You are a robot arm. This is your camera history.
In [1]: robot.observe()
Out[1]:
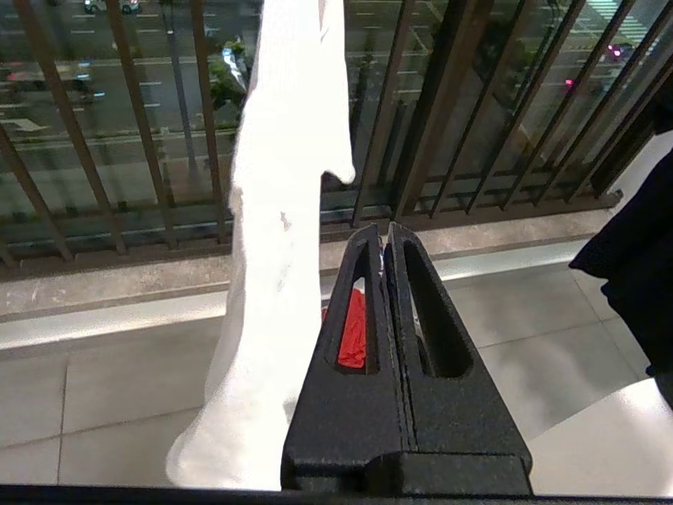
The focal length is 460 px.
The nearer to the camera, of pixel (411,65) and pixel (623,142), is pixel (411,65).
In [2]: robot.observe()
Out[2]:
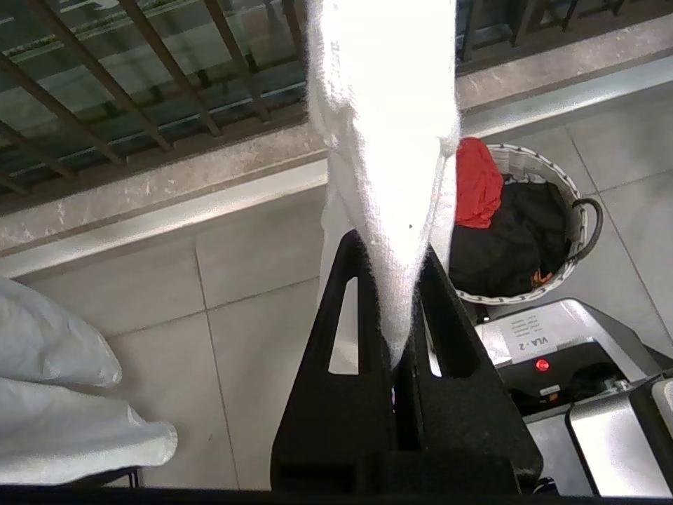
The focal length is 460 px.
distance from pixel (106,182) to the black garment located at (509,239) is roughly three feet
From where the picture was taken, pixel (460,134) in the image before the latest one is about four feet away.
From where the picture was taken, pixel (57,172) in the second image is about four feet away.
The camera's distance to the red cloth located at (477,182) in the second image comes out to three feet.
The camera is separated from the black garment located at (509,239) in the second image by three feet.
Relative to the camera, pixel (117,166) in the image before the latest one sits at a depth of three feet.
